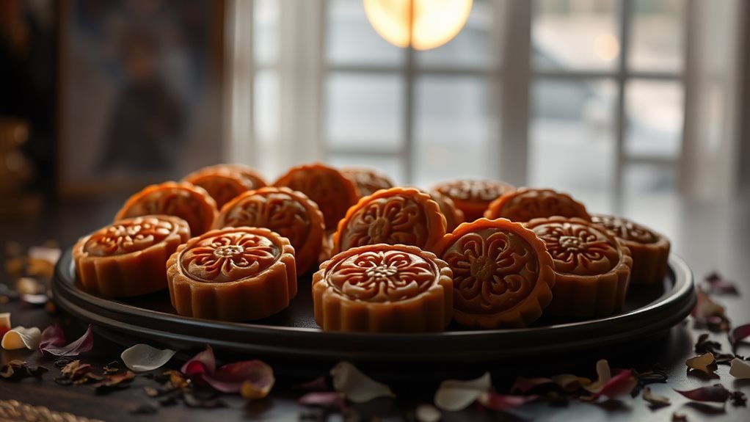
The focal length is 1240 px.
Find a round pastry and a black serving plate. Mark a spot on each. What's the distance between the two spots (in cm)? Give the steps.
Round pastry: at (383, 290), depth ≈ 57.5 cm
Black serving plate: at (376, 348), depth ≈ 55.3 cm
Gap across the image ≈ 2.5 cm
Depth gap = 57.5 − 55.3 = 2.2 cm
Distance = √(gap across the image² + depth gap²) = √(2.5² + 2.2²) = 3.3 cm
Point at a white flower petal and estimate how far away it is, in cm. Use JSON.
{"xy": [357, 384], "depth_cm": 55.2}
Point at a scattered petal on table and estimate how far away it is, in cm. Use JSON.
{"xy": [243, 379], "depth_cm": 56.4}
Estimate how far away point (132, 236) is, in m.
0.677
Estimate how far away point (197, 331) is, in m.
0.580
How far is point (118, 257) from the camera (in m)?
0.654
